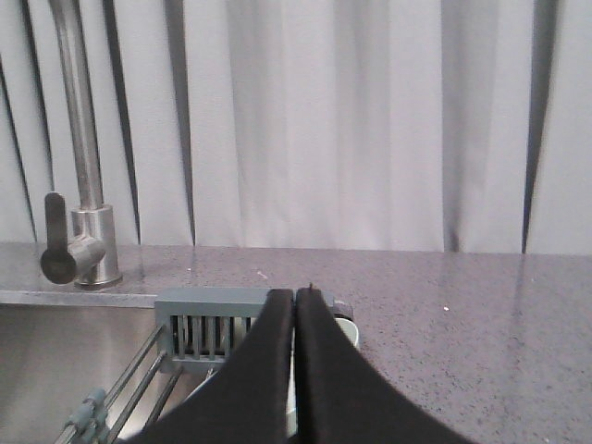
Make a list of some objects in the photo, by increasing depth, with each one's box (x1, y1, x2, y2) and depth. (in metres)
- metal faucet: [41, 0, 121, 289]; 0.492 m
- gray dish rack: [55, 288, 352, 444]; 0.500 m
- metal sink: [0, 305, 201, 444]; 0.525 m
- white curtain: [0, 0, 592, 253]; 0.613 m

